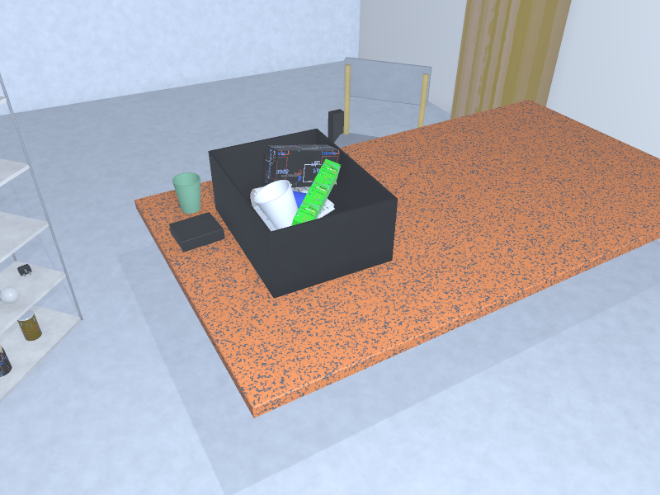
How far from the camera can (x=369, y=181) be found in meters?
1.336

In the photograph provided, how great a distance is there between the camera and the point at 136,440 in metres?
2.023

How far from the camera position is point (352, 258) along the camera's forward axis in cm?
128.5

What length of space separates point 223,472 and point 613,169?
157.0 centimetres

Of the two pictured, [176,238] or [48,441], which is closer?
[176,238]

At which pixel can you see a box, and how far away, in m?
(318, 193), 1.257 m

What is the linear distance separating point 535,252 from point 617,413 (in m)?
1.122

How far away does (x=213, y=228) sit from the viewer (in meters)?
1.400

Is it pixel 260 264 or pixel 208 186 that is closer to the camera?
pixel 260 264

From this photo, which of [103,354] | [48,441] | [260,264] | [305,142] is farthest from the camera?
[103,354]

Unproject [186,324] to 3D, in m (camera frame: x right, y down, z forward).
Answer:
(-0.621, 0.335, 2.496)

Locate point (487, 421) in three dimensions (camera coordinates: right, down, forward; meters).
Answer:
(0.574, 0.634, 2.102)

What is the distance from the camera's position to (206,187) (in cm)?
161.5

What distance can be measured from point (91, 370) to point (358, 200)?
4.810ft

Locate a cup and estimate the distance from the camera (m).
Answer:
(188, 191), 1.459 m

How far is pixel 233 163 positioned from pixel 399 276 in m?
0.520

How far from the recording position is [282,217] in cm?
123.2

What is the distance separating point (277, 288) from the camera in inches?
48.35

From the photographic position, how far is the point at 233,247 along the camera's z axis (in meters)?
1.389
